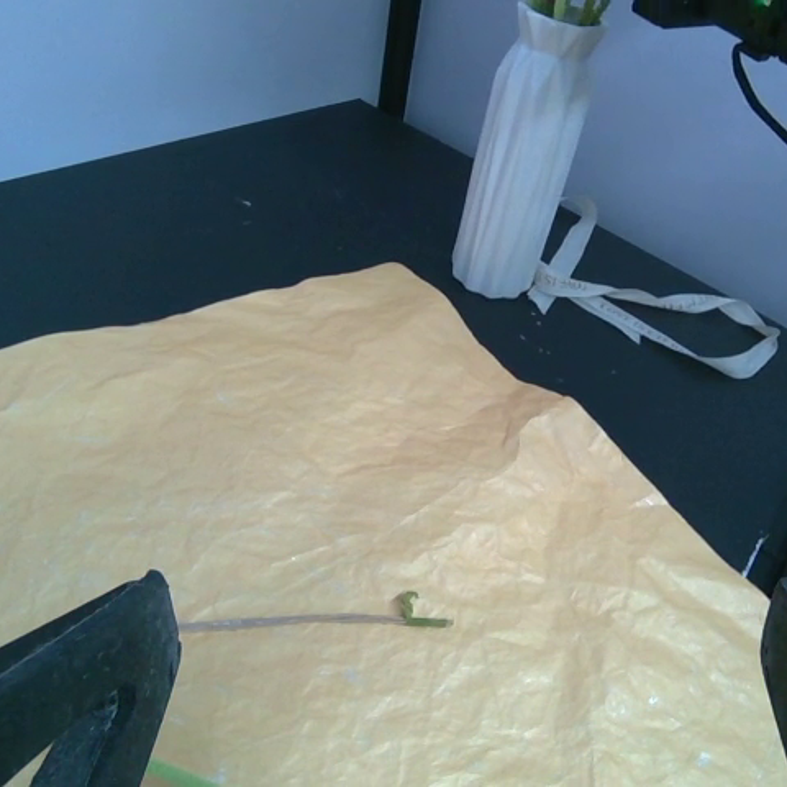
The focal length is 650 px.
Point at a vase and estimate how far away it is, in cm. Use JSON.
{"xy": [540, 90], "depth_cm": 48.1}
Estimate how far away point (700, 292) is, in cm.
71.0
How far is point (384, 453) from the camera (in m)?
0.447
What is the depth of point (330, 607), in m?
0.362
